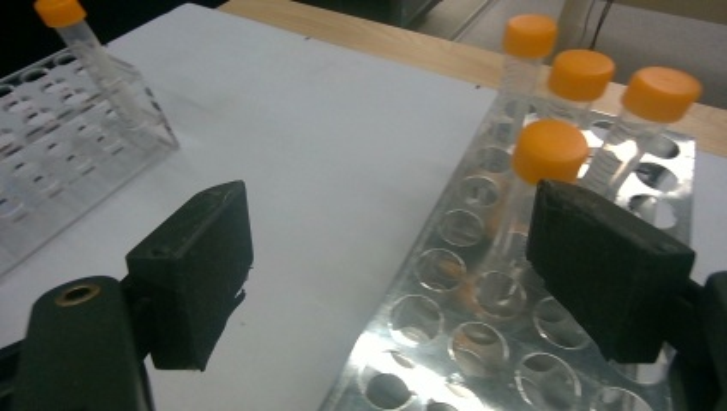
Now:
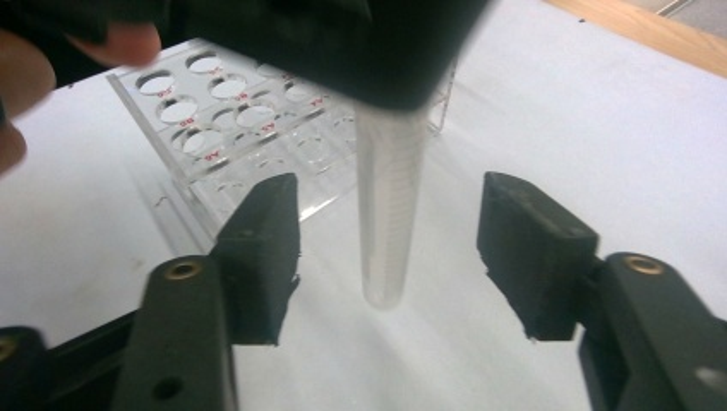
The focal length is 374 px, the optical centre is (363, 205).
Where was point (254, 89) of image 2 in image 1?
out of view
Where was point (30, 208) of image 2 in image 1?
out of view
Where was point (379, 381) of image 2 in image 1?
hidden
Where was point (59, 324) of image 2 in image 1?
out of view
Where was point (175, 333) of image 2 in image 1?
on the gripper
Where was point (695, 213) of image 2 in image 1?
[355, 159]
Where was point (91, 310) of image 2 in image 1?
out of view
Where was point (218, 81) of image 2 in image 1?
out of view
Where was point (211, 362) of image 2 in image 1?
on the gripper
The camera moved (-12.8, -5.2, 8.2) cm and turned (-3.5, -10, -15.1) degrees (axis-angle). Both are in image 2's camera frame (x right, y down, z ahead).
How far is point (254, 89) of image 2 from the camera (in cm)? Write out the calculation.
Match in image 1: out of view, so can't triangulate
Estimated depth ≈ 16.6 cm
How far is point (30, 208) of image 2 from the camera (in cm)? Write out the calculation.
Match in image 1: out of view, so can't triangulate
Estimated depth ≈ 21.6 cm
